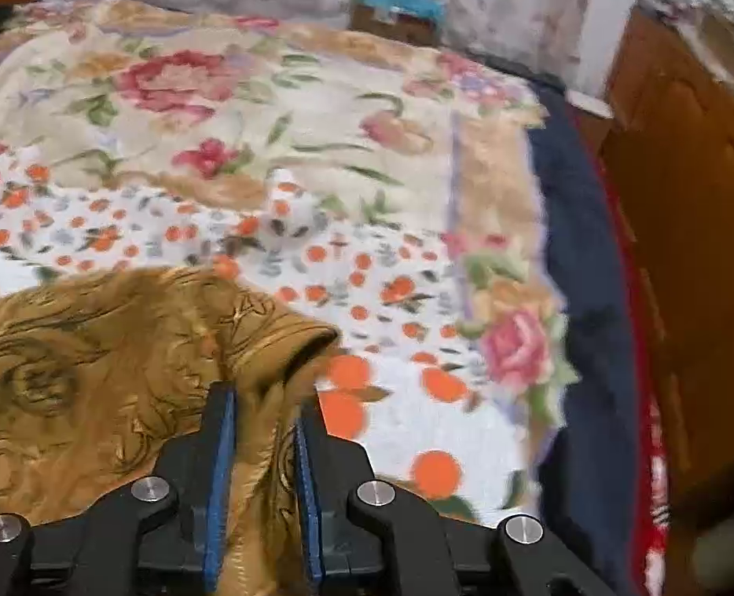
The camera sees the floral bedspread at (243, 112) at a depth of 801 millimeters.
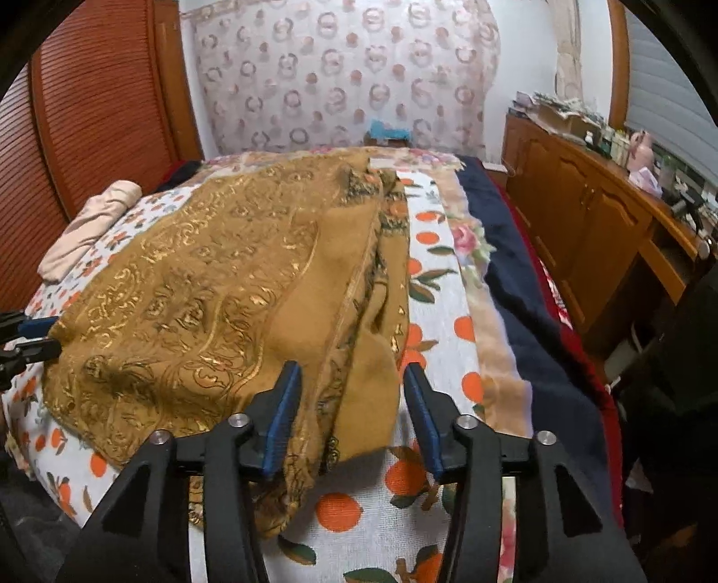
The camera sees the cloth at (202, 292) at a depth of 161 millimeters.
